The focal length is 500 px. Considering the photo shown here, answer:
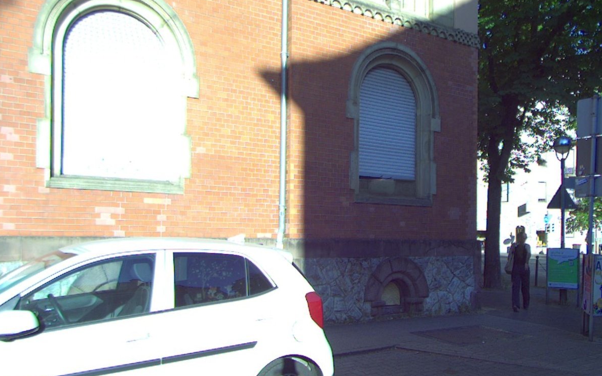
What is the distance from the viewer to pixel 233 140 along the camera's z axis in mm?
7779

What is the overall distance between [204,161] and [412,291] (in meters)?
4.39

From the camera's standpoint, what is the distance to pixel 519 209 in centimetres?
5071

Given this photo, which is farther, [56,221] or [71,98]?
[71,98]

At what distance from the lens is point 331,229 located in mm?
8374

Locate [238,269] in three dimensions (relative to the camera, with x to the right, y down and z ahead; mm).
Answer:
(-484, 612, 3868)

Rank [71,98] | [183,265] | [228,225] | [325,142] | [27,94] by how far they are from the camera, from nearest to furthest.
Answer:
[183,265], [27,94], [71,98], [228,225], [325,142]

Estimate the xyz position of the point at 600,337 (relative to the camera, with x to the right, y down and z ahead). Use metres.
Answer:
(4.48, 2.15, 7.26)

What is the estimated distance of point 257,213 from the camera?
7.91 meters

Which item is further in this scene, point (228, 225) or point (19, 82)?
point (228, 225)

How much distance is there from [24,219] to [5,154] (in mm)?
790

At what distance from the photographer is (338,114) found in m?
8.59

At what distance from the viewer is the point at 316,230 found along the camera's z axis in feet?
26.9

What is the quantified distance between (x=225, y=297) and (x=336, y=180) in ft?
16.4

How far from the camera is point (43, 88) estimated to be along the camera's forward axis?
6.55 m

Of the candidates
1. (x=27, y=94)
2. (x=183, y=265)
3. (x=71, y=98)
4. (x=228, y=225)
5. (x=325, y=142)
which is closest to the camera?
(x=183, y=265)

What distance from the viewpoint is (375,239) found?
28.6ft

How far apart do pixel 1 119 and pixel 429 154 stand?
6.96 m

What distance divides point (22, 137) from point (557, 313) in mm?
9521

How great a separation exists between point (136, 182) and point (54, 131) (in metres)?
1.18

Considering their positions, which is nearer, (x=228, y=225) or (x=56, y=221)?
(x=56, y=221)

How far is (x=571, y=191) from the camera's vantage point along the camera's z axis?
26.7 ft

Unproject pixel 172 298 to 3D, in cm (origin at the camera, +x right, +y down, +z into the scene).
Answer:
(-91, 75, 349)
